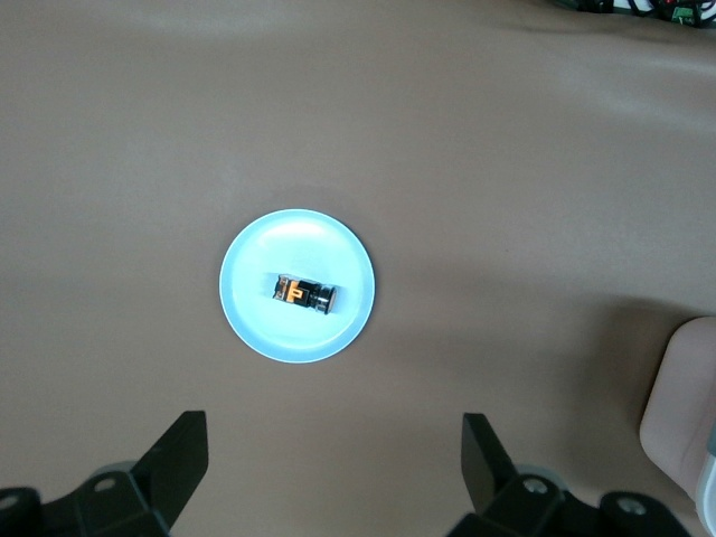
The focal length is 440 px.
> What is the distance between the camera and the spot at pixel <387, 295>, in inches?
I'd say 21.2 in.
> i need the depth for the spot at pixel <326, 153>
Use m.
Roughly 0.525 m from the viewpoint.
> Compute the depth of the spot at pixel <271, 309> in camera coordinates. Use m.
0.538 m from the camera.
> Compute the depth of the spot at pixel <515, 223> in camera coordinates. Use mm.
Roughly 529 mm.
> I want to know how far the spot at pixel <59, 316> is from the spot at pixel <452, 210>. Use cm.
Roughly 51.0 cm.
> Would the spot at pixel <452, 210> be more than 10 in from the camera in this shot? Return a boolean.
True
